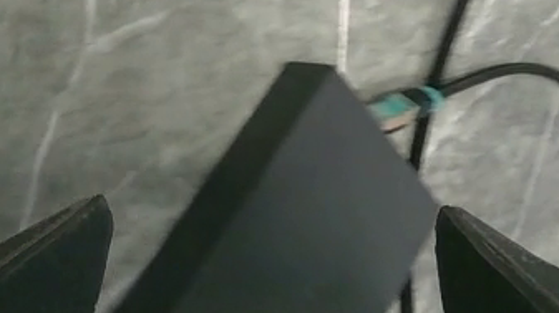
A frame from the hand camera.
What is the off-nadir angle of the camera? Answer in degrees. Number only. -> 42
